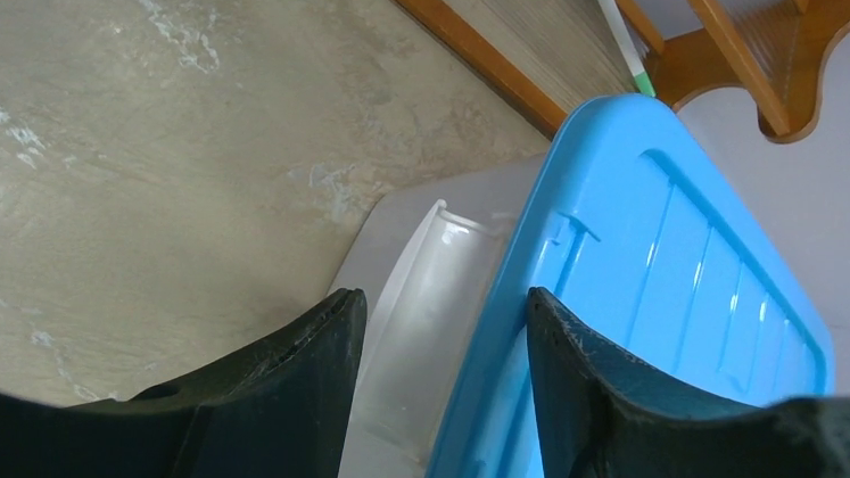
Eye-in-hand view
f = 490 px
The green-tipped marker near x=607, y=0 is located 408 millimeters from the end effector's fingertips.
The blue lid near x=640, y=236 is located 89 millimeters from the end effector's fingertips.
